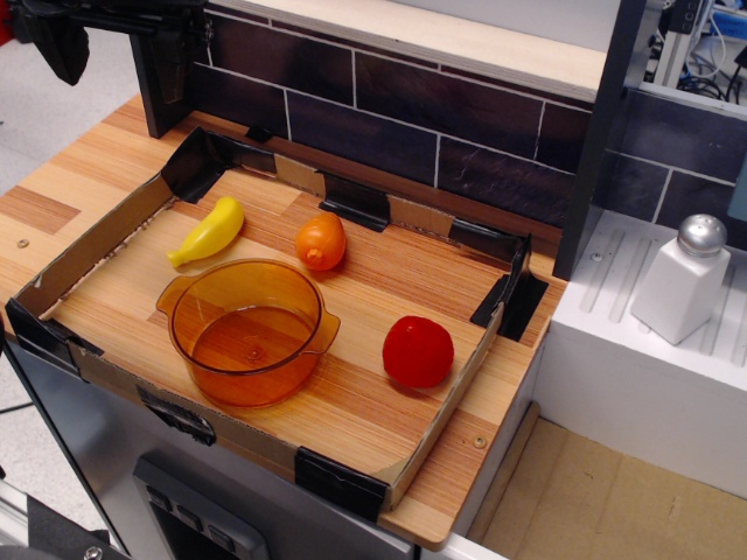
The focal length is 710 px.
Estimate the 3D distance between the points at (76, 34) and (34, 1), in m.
0.036
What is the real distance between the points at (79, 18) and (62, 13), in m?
0.009
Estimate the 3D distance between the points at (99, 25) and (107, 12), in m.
0.009
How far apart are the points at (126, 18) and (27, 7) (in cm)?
4.6
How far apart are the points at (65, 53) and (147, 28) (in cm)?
5.4
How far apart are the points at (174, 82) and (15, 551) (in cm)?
23.1
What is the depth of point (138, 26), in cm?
34.8
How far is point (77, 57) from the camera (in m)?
0.384
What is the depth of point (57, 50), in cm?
36.1
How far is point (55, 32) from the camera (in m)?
0.355
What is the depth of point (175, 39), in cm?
34.1
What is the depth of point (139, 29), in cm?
35.0
